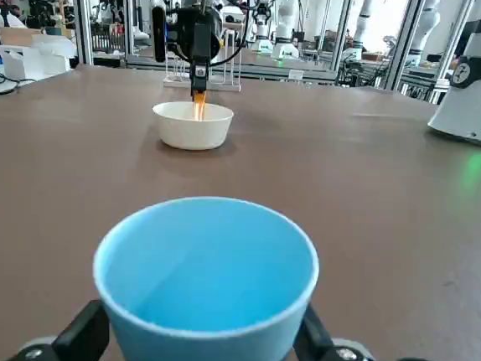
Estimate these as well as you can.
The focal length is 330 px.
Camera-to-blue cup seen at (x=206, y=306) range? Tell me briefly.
6.1 in.
